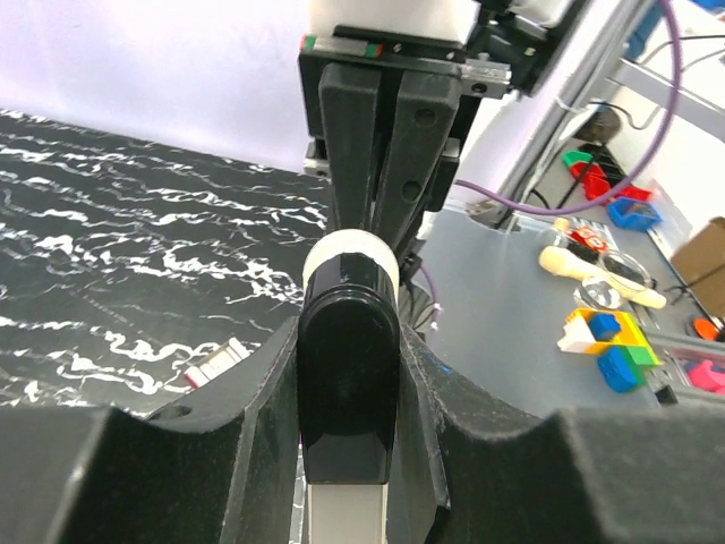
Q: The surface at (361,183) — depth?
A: 186 millimeters
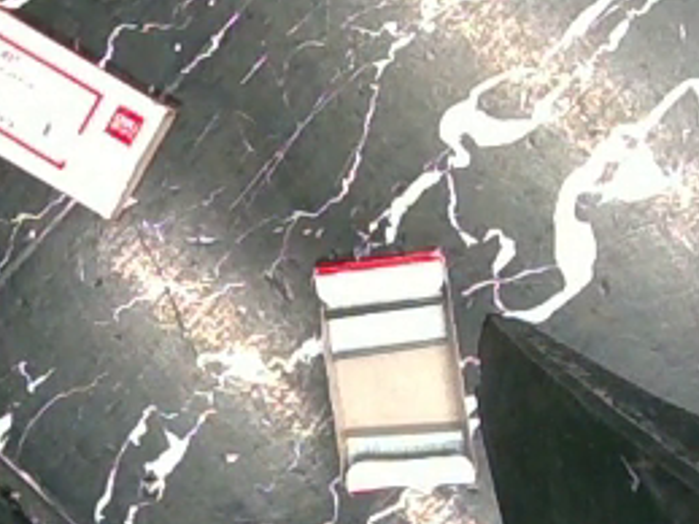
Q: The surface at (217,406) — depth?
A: 336 millimeters
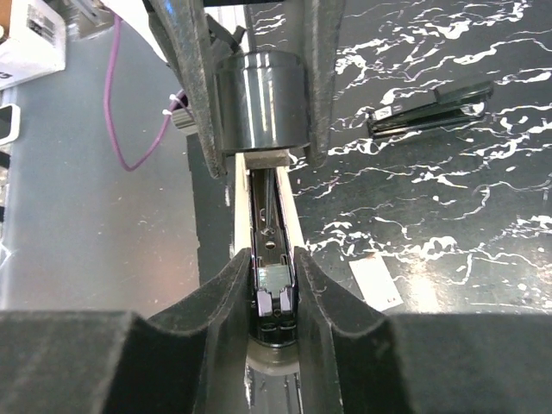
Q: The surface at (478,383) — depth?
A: 29 millimeters
